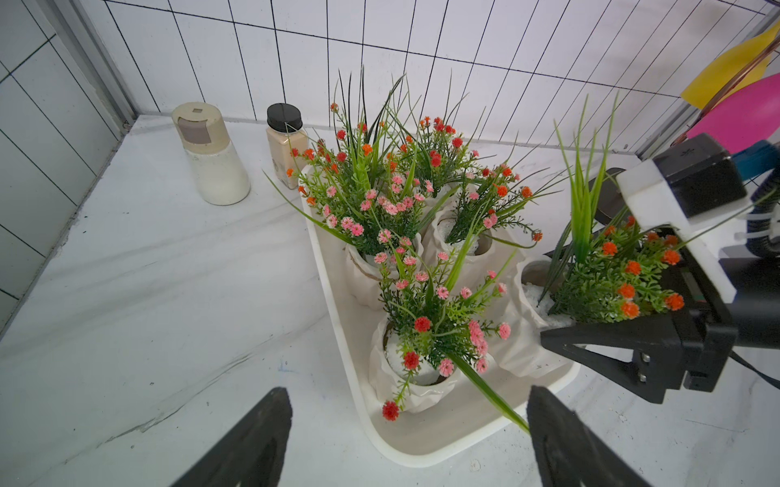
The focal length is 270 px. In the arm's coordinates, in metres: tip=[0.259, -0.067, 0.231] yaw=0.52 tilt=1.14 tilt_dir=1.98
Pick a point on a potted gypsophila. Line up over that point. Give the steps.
Potted gypsophila: at (516, 320)
Going straight down, the gripper lands at: (353, 444)
Error right in the image: about 0.119 m
Error up in the image: about 0.076 m
Image right, in the arm's axes = (cos(yaw), sin(yaw)) = (cos(0.52), sin(0.52)) = (0.868, 0.497)
Image up, in the arm's axes = (-sin(yaw), cos(yaw)) = (-0.497, 0.868)
Move = error right * image right + error up * image up = 0.119 * (0.868, 0.497) + 0.076 * (-0.497, 0.868) = (0.066, 0.125) m
Goal = tip + move = (0.259, -0.067) + (0.066, 0.125) = (0.325, 0.058) m
Length of the move = sqrt(0.066^2 + 0.125^2) = 0.141 m
Lined up to begin with (within 0.02 m)? 0.141 >= 0.02, so no
